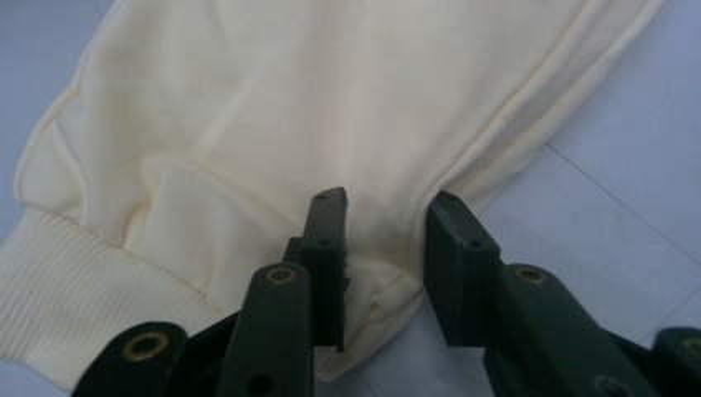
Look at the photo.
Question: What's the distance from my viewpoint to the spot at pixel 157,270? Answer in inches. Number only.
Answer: 4.5

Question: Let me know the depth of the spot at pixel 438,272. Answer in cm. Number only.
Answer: 8.2

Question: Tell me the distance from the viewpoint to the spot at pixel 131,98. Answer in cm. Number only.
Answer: 13.9

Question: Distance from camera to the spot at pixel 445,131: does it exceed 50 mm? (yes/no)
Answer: Yes.

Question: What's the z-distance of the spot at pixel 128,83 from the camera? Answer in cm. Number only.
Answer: 14.0

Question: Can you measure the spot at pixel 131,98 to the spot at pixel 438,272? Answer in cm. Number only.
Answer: 13.2

